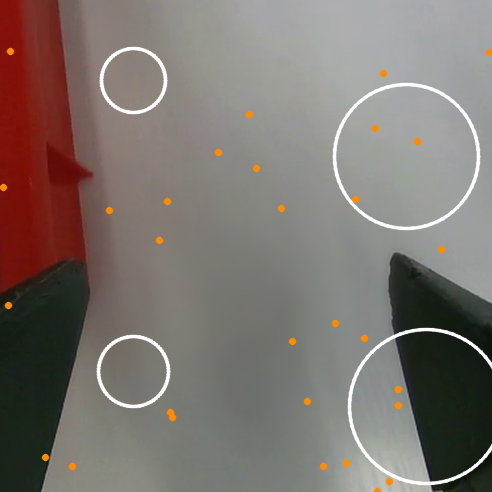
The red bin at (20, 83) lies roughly 9.6 cm from the fingertips.
